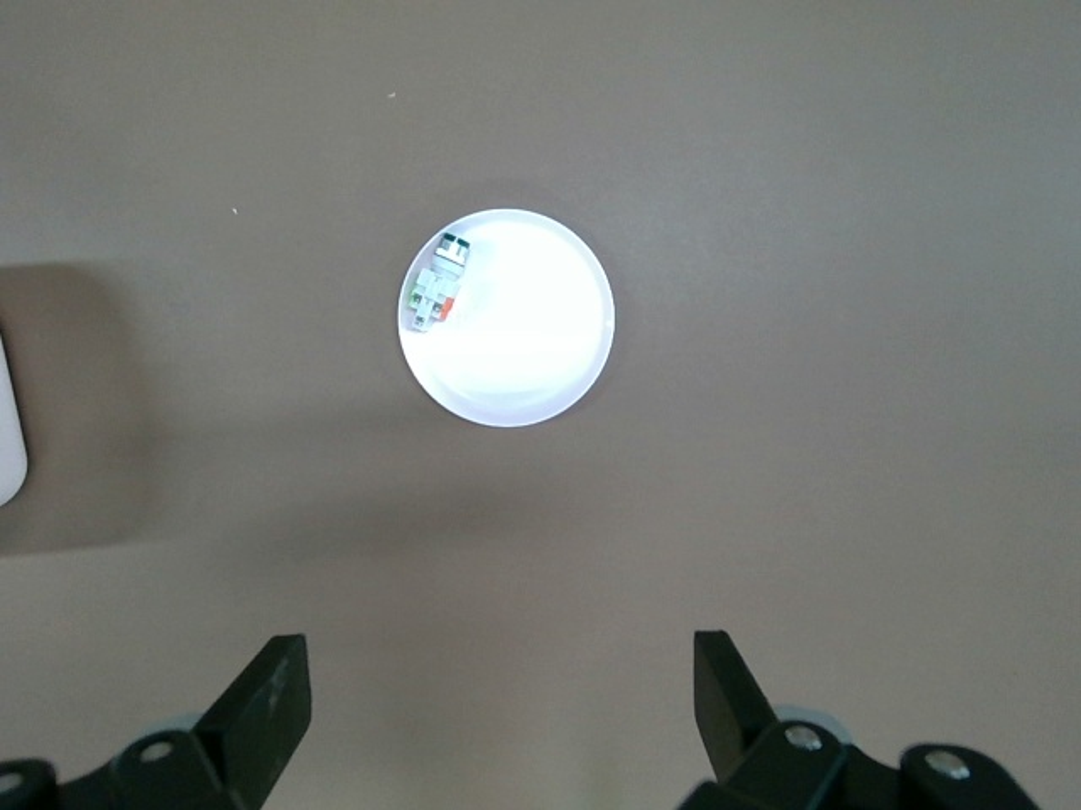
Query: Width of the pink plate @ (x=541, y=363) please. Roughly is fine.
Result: 0.19 m
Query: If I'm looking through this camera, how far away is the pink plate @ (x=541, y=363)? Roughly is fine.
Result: 0.58 m
